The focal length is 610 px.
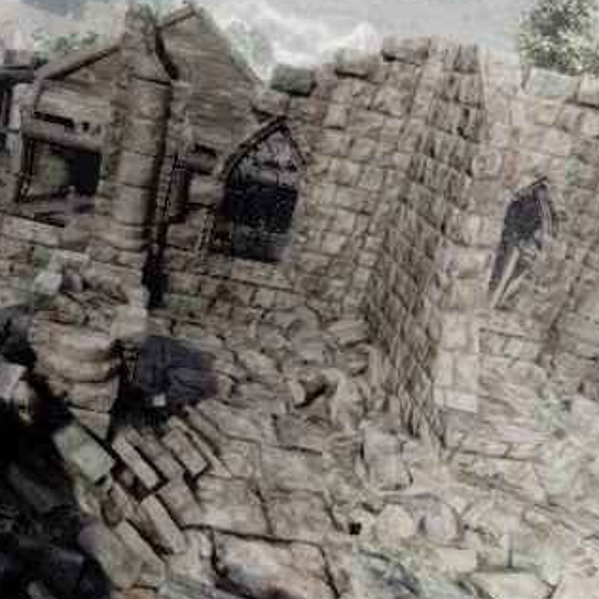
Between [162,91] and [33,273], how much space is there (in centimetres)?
443

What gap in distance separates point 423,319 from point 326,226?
3225mm

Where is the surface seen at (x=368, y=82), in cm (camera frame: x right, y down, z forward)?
(117, -397, 1148)

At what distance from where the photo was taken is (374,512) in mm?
7914

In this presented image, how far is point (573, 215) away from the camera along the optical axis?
13.3 m

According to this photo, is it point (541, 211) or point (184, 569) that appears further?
point (541, 211)

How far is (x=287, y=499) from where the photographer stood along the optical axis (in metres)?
7.79

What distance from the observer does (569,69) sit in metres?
20.5

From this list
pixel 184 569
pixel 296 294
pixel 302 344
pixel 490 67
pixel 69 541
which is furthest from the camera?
pixel 296 294

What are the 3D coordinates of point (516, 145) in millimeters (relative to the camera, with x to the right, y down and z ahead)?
(3159, -2325, 9826)

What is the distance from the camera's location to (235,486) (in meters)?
7.69

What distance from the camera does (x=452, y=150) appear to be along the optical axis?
10.4 metres

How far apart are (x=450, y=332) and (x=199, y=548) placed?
5.04 meters

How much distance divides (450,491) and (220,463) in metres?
2.94

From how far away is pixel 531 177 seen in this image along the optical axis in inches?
505

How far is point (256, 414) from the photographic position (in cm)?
949

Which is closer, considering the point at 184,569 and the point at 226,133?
the point at 184,569

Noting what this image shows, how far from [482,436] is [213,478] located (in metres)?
3.73

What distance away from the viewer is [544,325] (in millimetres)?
14203

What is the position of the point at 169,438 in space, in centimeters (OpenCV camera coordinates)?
(-167, 176, 749)

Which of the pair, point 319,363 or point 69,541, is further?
point 319,363

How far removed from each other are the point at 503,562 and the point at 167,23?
54.3 ft

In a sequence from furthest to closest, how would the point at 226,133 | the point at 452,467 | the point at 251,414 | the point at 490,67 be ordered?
the point at 226,133 > the point at 490,67 > the point at 251,414 > the point at 452,467
